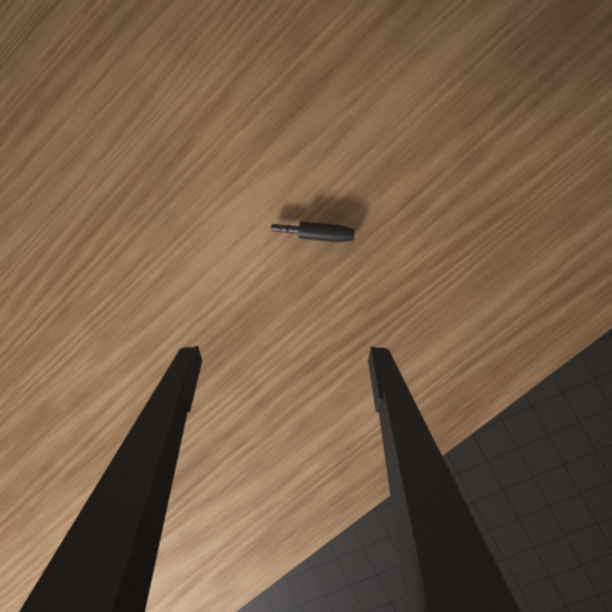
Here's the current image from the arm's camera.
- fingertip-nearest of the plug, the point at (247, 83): plug
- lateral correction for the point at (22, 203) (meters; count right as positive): -0.149
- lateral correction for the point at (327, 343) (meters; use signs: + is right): 0.017
